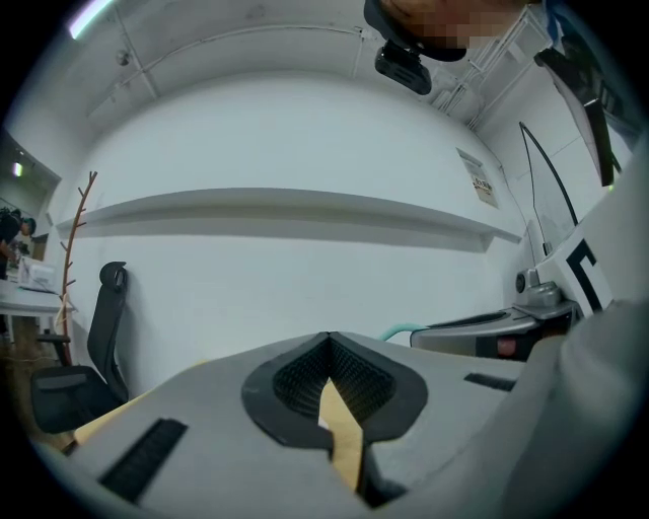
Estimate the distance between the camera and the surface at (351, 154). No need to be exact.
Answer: 68cm
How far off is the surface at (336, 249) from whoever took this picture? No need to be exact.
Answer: 73cm
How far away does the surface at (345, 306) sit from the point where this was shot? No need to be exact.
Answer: 68cm
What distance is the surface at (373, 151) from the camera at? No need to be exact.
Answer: 71cm
